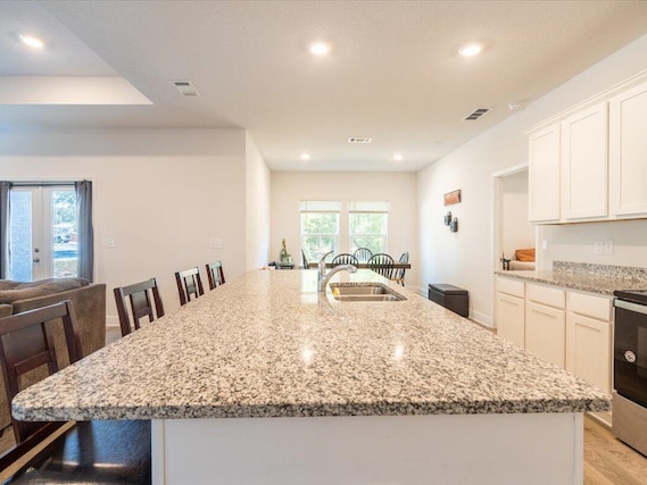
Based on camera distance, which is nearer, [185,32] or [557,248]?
[185,32]

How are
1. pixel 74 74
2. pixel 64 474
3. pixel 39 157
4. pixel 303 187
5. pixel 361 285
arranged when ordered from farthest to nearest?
pixel 303 187 → pixel 39 157 → pixel 74 74 → pixel 361 285 → pixel 64 474

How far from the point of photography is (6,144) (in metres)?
4.49

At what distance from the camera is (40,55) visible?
3.20m

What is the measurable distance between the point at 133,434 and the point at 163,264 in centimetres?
389

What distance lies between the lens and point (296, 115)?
400 centimetres

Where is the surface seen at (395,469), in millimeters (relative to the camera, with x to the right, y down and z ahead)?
(148, 473, 698)

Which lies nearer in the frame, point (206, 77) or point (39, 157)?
point (206, 77)

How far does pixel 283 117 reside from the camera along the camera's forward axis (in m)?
4.07

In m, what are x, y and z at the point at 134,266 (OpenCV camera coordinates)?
(-2.58, 0.33, 4.53)

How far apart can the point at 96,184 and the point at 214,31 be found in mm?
3257

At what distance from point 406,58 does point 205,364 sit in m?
2.80

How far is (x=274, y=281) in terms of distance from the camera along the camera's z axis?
8.08 ft

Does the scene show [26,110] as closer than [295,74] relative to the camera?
No

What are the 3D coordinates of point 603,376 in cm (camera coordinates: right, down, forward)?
(172, 83, 209)

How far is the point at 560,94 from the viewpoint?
3.29 meters

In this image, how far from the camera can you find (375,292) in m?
2.23

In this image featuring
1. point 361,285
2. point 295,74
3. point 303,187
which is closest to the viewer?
point 361,285

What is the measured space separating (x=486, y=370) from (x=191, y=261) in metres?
4.33

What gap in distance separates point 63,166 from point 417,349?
17.8 feet

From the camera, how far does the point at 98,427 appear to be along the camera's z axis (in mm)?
1042

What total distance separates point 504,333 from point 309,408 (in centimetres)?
304

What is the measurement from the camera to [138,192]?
14.9ft
